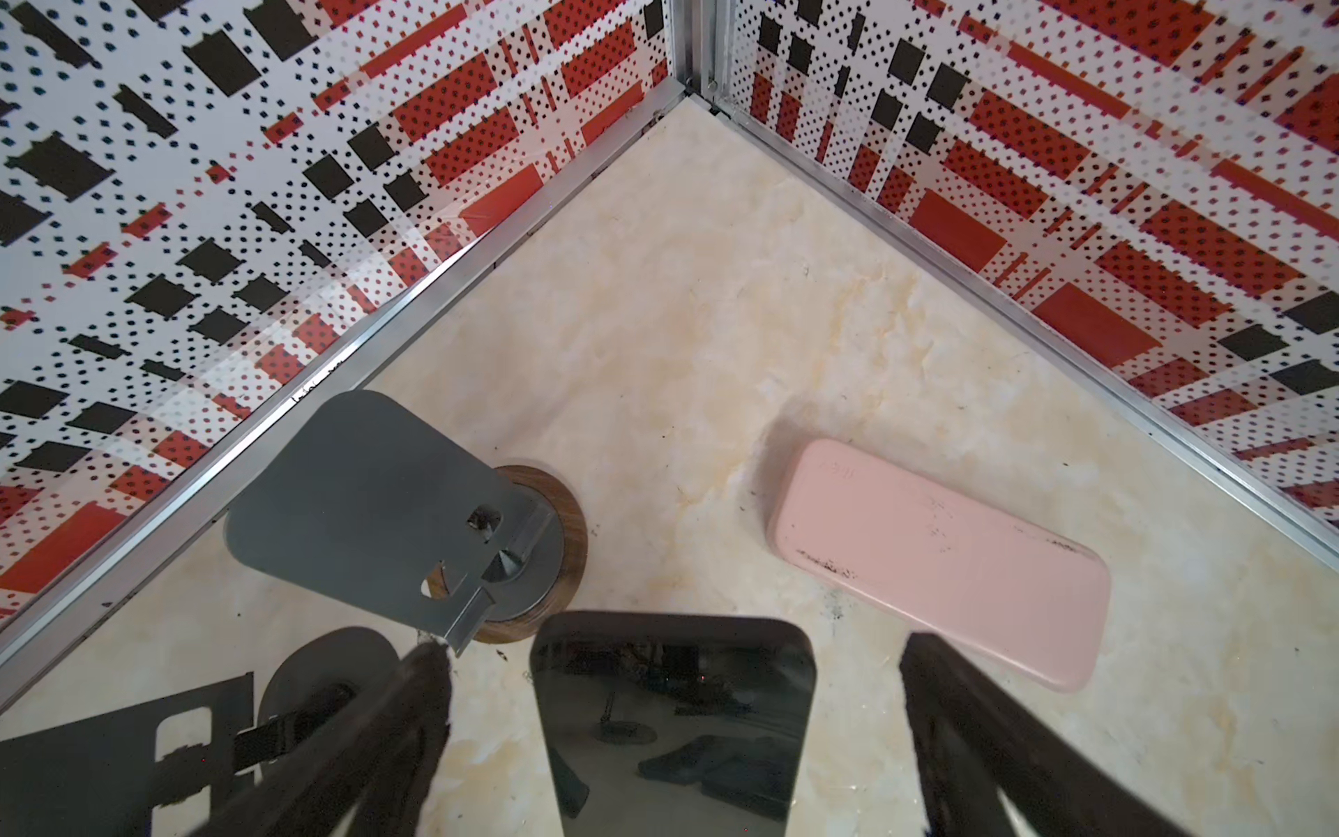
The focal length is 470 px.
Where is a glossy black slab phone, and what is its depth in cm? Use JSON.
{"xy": [674, 724], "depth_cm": 12.1}
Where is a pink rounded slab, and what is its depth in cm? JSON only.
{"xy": [942, 566], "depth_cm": 23.8}
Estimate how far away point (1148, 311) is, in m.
0.303
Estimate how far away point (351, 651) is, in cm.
26.5
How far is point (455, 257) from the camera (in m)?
0.365
